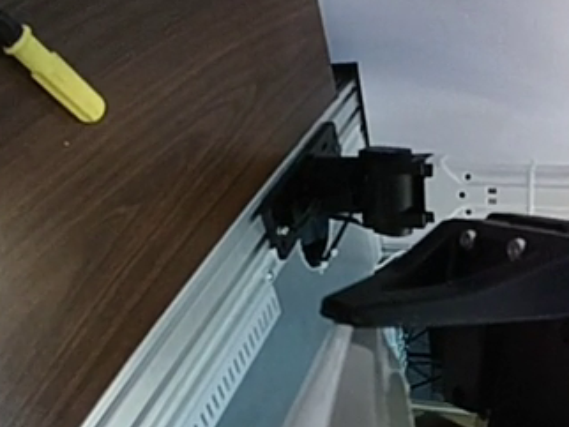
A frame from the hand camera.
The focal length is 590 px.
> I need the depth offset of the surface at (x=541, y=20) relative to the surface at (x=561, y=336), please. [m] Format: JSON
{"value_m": 0.48}
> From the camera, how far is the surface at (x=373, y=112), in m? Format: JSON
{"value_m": 0.83}
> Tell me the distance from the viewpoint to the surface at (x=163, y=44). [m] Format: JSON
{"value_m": 0.44}
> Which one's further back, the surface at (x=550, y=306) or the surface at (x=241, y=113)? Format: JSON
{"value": "surface at (x=241, y=113)"}
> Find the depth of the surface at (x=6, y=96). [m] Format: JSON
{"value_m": 0.31}
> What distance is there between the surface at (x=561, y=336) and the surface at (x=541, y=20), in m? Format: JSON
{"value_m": 0.60}
